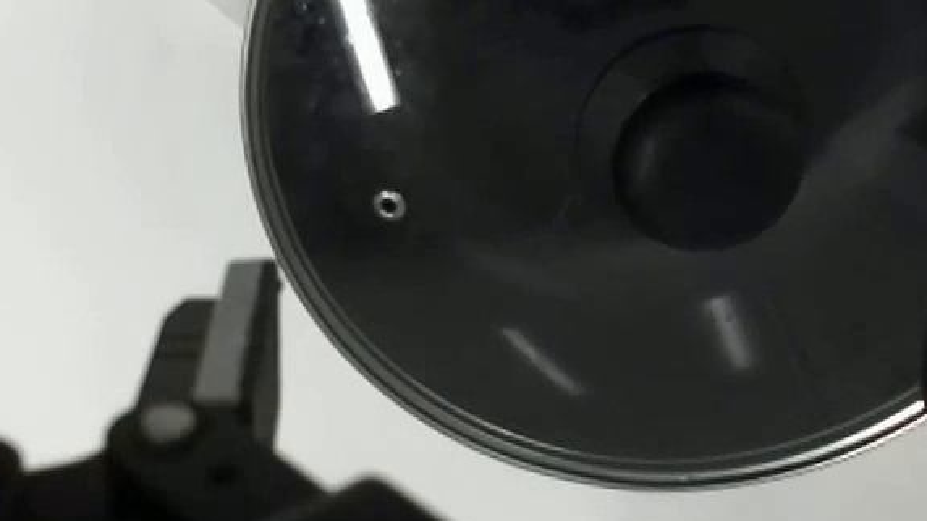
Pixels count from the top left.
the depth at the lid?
304mm
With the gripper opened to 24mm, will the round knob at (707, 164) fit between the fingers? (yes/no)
no
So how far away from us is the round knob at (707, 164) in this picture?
283mm
